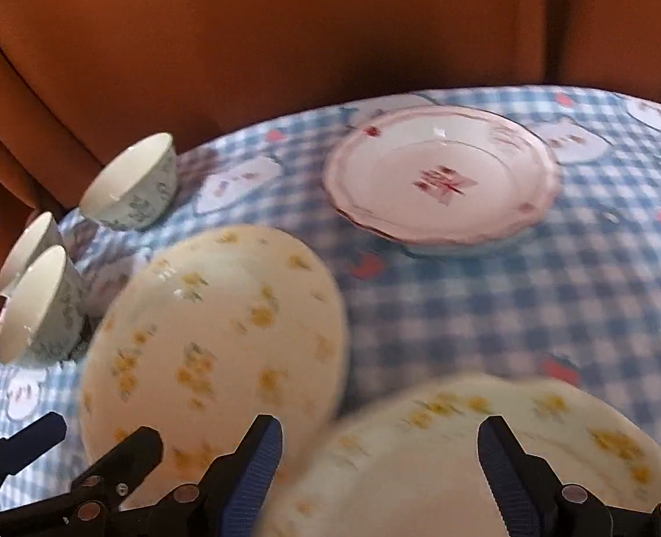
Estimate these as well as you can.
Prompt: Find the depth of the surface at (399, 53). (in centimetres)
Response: It's about 34.7cm away.

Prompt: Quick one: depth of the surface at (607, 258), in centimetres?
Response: Its depth is about 20.0cm.

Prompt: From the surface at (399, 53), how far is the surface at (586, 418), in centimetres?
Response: Close to 38.7cm.

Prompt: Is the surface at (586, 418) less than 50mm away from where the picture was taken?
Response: no

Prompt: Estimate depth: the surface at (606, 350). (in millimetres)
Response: I'd estimate 163mm.

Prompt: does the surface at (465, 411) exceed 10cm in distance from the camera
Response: yes

